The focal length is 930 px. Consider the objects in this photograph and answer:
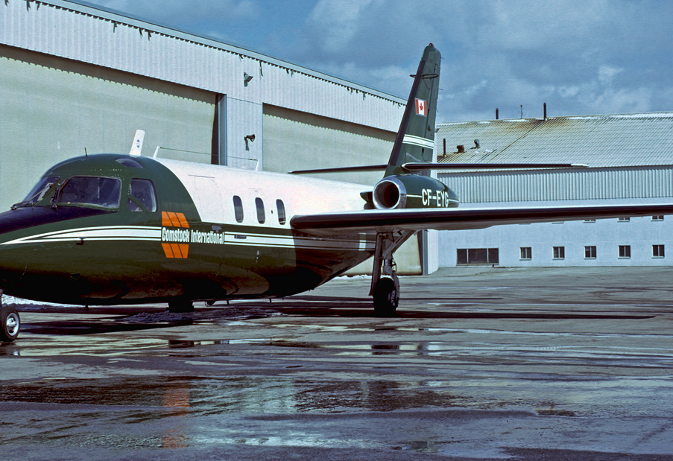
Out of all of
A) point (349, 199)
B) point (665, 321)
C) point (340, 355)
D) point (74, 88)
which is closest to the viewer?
point (340, 355)

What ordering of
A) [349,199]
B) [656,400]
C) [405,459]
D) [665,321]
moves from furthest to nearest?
[349,199] → [665,321] → [656,400] → [405,459]

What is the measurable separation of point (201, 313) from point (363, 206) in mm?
5104

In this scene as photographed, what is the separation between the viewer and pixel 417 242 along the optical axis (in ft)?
166

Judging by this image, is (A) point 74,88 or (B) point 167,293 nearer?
(B) point 167,293

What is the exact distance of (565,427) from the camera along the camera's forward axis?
631 centimetres

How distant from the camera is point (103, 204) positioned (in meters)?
14.4

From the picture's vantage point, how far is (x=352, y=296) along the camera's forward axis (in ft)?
94.2

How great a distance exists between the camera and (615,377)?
8906mm

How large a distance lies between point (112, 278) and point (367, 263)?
33913mm

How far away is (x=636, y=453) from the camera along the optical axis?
5.50 metres

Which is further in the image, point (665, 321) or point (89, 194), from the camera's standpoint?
point (665, 321)

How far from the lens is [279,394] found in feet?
26.0

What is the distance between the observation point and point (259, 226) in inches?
712

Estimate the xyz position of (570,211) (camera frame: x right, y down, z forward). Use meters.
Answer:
(4.44, -0.37, 17.73)

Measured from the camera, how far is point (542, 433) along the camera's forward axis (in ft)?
20.1

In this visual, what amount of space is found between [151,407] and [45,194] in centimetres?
755

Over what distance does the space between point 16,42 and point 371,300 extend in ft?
45.3

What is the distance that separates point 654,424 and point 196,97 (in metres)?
31.5

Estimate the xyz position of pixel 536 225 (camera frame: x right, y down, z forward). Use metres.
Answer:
(13.08, -0.35, 61.00)

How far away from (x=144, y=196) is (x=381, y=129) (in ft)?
113

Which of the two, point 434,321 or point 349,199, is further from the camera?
point 349,199

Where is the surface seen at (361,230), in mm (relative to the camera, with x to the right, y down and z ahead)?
(527, -1, 20019)
